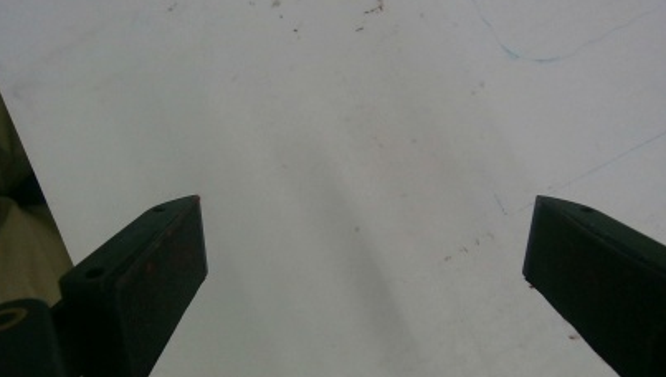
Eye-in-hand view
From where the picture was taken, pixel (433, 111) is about 22.6 cm away.
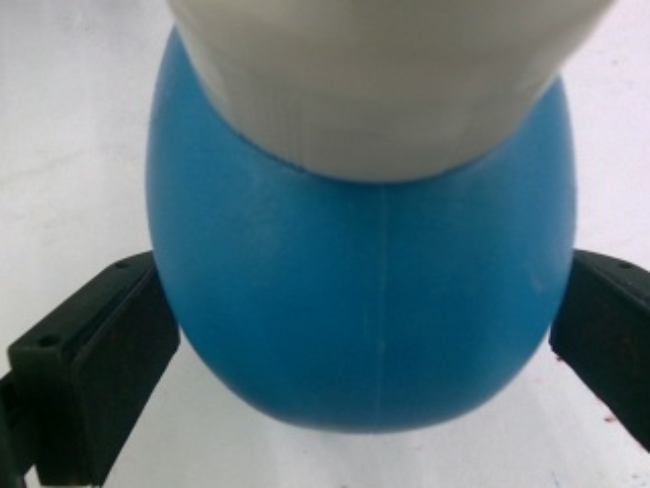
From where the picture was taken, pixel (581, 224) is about 22.2 cm away.
